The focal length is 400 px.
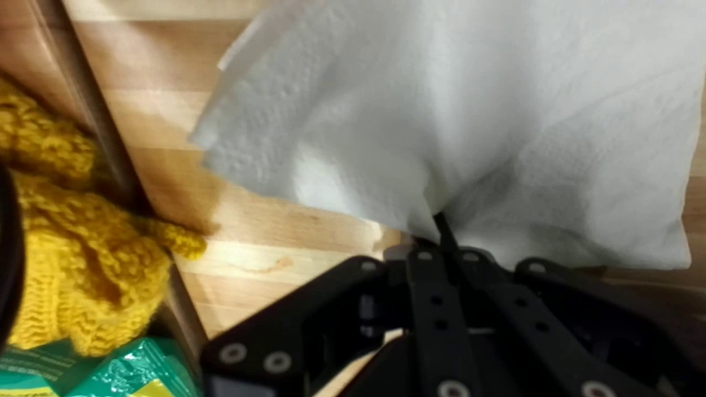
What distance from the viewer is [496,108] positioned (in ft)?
0.44

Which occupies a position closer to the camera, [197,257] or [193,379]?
[193,379]

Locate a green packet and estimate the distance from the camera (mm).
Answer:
[133,369], 230 mm

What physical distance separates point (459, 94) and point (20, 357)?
28.6 centimetres

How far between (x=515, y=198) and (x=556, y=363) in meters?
0.08

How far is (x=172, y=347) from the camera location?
0.25 metres

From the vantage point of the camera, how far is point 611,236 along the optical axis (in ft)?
0.50

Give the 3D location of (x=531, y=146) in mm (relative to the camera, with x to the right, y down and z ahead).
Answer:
(62, -18, 140)

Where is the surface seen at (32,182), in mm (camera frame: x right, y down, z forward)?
(-124, -6, 156)

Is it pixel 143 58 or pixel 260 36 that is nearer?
pixel 260 36

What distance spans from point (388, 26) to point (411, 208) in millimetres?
61

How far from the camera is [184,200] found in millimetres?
192

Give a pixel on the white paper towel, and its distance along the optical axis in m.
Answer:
[496, 111], 0.134 m

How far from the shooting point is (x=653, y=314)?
0.10 m

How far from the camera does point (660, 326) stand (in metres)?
0.10

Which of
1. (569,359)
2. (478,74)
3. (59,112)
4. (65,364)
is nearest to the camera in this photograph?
(569,359)

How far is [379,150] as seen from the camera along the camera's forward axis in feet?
0.47

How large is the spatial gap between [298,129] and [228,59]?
3.4 centimetres

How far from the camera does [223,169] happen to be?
14.8 centimetres
